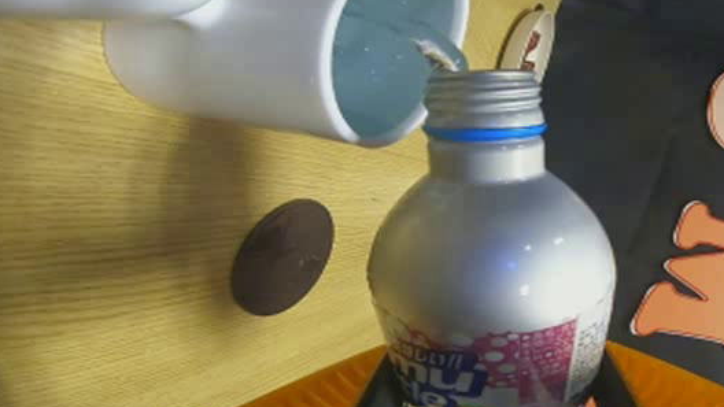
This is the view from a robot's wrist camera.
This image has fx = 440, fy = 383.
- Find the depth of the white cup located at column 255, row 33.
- Somewhere near 0.094 m.
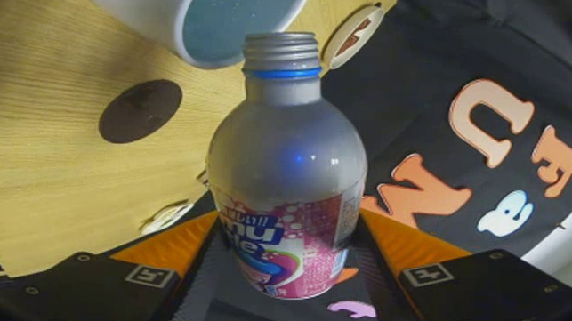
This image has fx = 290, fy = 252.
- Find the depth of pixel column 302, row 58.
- Somewhere near 0.094 m.
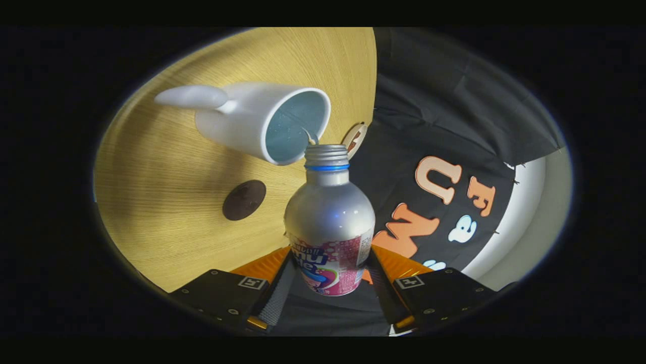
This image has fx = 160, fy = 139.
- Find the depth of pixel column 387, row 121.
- Somewhere near 0.784 m.
